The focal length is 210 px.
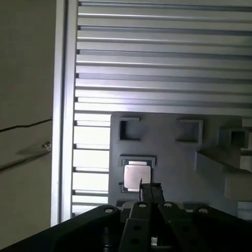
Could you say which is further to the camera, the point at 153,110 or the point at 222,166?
the point at 153,110

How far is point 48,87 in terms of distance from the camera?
3.985 feet

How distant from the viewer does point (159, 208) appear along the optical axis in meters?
0.114

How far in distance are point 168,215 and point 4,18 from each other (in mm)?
1486

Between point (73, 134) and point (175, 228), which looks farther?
point (73, 134)

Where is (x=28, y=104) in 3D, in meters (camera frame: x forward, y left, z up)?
(1.223, 0.564, 0.126)

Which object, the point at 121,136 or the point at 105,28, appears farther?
the point at 105,28

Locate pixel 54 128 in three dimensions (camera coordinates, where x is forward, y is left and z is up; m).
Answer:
(0.355, 0.121, -0.004)

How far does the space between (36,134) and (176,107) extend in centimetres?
106.4

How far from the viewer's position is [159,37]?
1.128ft

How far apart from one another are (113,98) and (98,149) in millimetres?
90

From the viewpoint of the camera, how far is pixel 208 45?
339 millimetres

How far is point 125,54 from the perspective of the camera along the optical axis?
348 millimetres

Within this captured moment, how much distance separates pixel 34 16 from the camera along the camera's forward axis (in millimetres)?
1207

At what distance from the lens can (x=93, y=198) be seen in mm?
357

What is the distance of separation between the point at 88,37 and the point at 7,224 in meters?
1.323

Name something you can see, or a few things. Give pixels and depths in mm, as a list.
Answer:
- plate [170, 160]: 340 mm

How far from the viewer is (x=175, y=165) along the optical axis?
0.340 m
